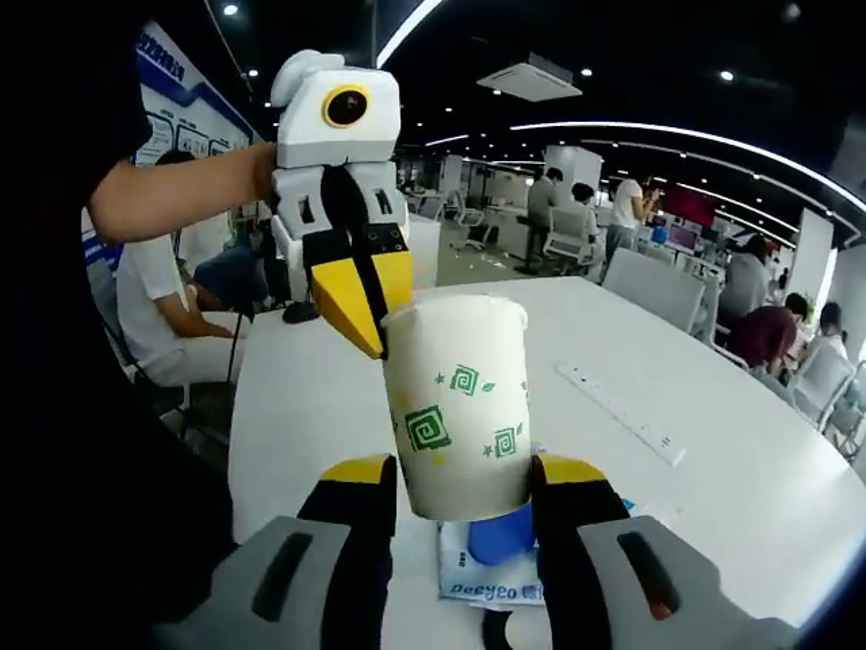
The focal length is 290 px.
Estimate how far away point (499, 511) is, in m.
0.09
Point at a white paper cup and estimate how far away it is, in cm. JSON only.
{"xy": [455, 366], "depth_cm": 9.7}
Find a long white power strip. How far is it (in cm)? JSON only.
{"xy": [656, 440], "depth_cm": 38.0}
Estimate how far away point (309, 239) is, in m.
0.12
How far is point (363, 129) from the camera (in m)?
0.13
